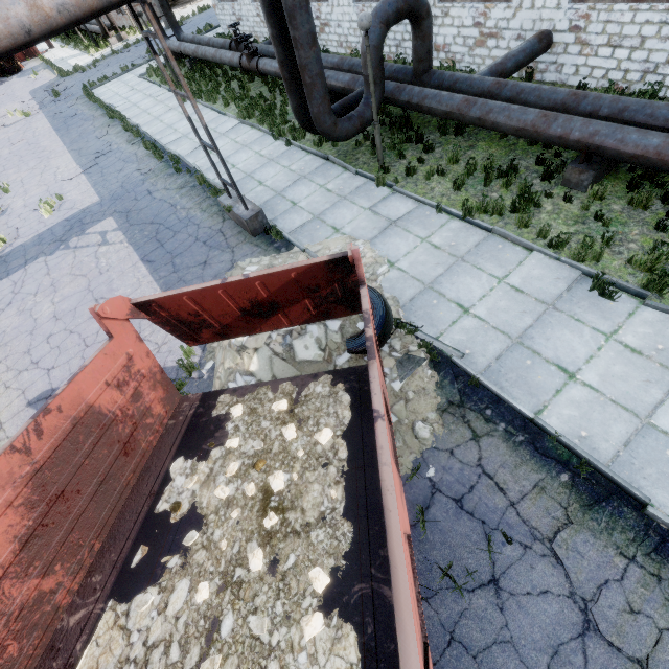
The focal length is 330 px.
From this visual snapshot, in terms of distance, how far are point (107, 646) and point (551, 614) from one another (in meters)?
4.51

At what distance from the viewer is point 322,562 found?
269 cm

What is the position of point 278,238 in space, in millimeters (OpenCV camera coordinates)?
(-1481, -2533, 8859)

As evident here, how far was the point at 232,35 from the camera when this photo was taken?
21703 millimetres

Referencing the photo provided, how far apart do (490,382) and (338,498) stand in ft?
11.8

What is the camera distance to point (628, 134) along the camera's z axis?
632cm

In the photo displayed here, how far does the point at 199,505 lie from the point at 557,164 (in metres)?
10.2

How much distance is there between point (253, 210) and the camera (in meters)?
8.97

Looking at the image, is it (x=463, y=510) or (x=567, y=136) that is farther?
(x=567, y=136)

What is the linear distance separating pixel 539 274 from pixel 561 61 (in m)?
8.21

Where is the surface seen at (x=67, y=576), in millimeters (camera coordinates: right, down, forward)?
(-2361, 2139, 2957)

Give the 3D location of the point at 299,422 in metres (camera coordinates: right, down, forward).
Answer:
(-0.42, 1.06, 4.02)

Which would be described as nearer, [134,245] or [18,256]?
[134,245]

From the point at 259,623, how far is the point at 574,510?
4.12m

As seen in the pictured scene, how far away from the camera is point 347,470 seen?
3.35 m

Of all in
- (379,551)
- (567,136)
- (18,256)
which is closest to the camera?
(379,551)

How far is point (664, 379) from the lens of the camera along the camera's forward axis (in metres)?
4.96

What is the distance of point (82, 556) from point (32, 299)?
1014 centimetres

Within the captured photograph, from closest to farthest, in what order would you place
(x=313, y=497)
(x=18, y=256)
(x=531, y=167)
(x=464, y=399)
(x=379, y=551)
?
1. (x=379, y=551)
2. (x=313, y=497)
3. (x=464, y=399)
4. (x=531, y=167)
5. (x=18, y=256)

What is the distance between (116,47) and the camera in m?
31.0

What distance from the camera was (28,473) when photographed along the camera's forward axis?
2.81 m

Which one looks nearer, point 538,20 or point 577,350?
point 577,350

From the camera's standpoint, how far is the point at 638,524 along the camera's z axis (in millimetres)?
4094
